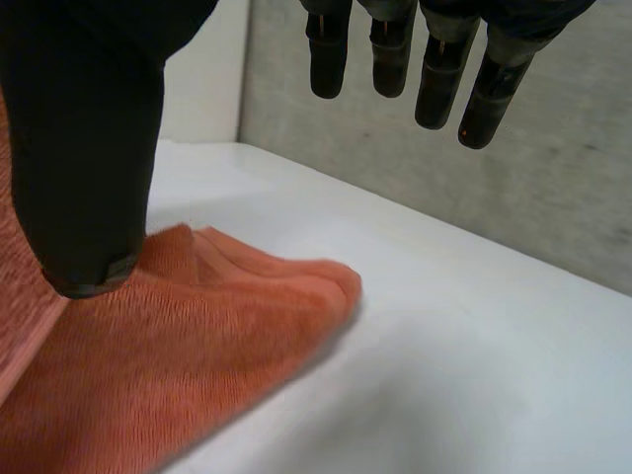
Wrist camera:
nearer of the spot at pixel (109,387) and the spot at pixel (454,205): The spot at pixel (109,387)
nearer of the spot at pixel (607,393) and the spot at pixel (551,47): The spot at pixel (607,393)
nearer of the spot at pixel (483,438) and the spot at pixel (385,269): The spot at pixel (483,438)
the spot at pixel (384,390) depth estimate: 27.2 cm
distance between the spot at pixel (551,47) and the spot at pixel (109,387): 62.0 cm
